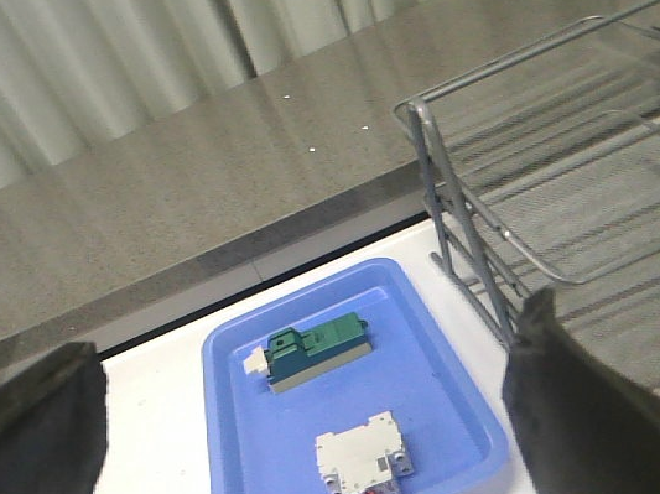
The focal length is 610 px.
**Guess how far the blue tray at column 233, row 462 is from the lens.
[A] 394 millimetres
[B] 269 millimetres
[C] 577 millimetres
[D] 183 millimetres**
[C] 577 millimetres

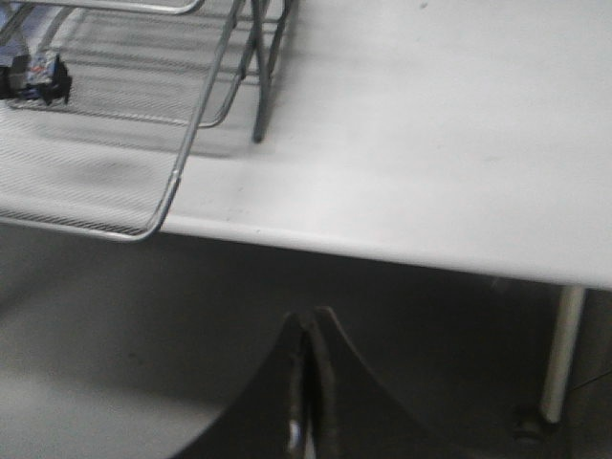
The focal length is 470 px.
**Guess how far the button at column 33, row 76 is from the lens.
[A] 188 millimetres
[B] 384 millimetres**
[B] 384 millimetres

